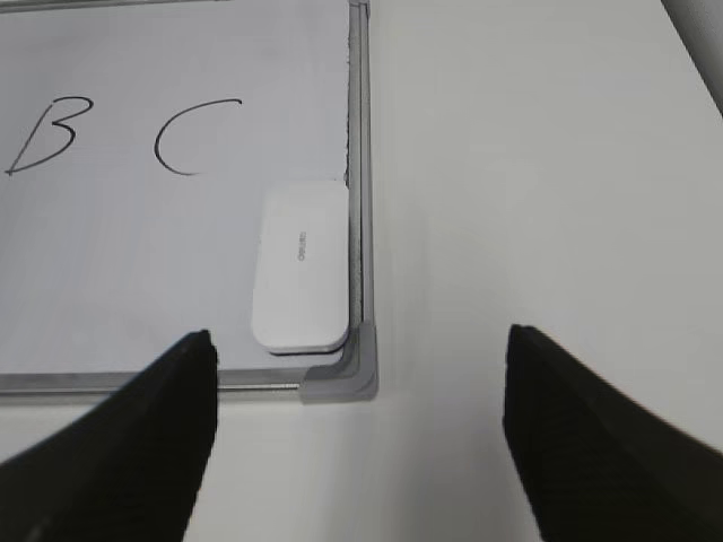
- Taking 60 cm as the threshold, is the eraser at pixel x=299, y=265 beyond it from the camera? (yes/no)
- No
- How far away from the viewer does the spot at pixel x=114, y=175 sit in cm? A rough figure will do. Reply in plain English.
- The z-distance from the camera to the spot at pixel x=114, y=175 is 46 cm.
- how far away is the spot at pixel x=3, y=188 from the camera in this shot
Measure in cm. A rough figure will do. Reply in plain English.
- The z-distance from the camera to the spot at pixel x=3, y=188 is 46 cm.
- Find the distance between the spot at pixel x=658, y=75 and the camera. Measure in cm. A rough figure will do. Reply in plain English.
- The range from the camera to the spot at pixel x=658, y=75 is 49 cm.
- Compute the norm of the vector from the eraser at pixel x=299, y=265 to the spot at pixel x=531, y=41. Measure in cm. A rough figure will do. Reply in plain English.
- The actual distance between the eraser at pixel x=299, y=265 and the spot at pixel x=531, y=41 is close to 33 cm.
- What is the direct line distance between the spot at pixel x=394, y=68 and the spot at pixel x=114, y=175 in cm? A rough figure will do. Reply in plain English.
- Straight-line distance, the spot at pixel x=394, y=68 to the spot at pixel x=114, y=175: 26 cm.
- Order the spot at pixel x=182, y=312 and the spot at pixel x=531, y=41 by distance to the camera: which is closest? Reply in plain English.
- Depth-wise, of the spot at pixel x=182, y=312 and the spot at pixel x=531, y=41, the nearer is the spot at pixel x=182, y=312.
